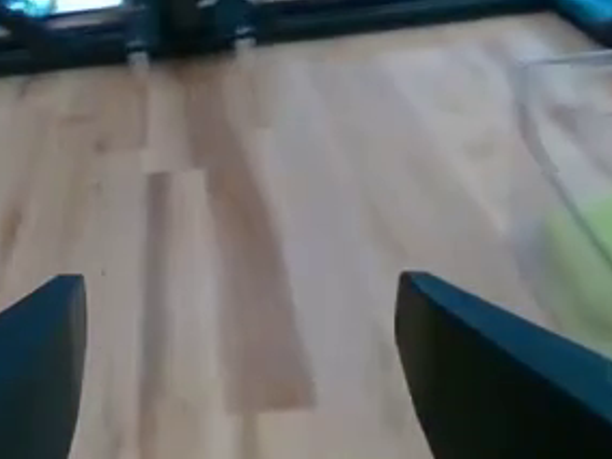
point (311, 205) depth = 47.6 cm
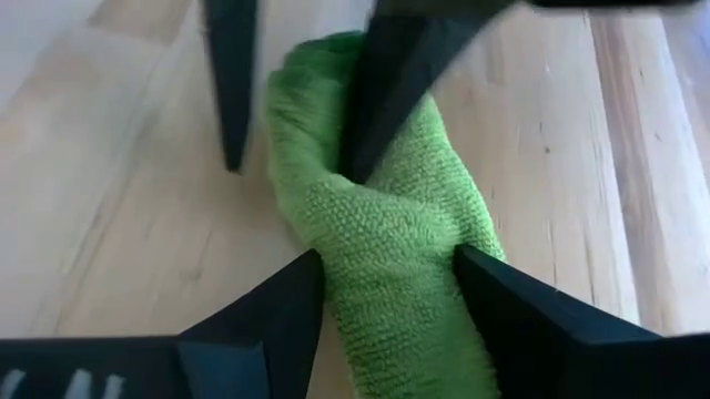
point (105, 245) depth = 9.9 cm
